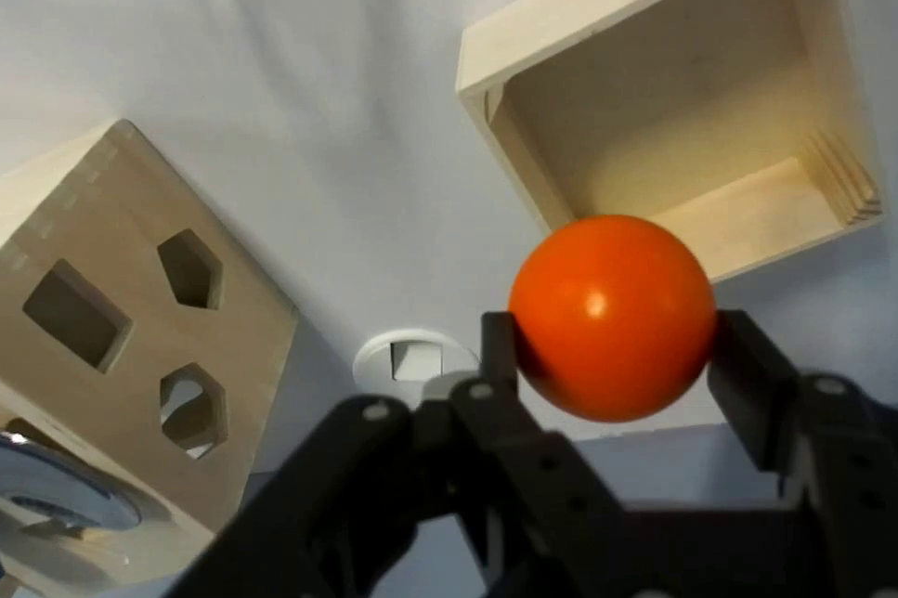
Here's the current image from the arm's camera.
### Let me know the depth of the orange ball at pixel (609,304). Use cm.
15

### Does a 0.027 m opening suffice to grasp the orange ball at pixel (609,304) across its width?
No

